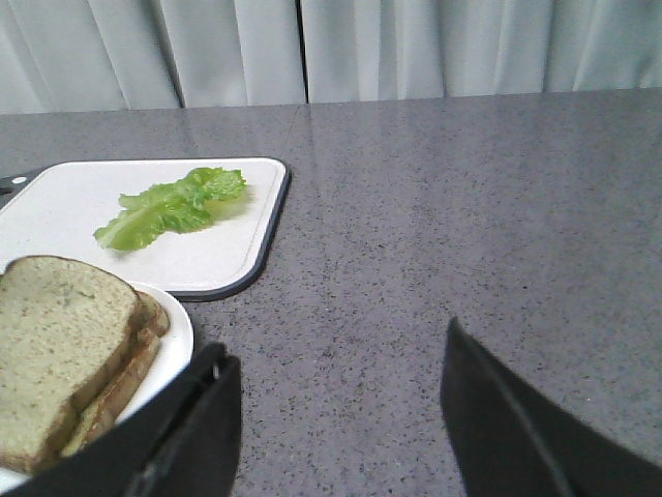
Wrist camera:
camera frame is x right, y down, z forward. where is the lettuce, in m?

-0.147, -0.029, 0.502

Find x, y, z, in m, such that the bread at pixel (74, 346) is at the fingertip point plus (x, y, z) along the camera axes x right, y down, z forward.

-0.161, 0.037, 0.205

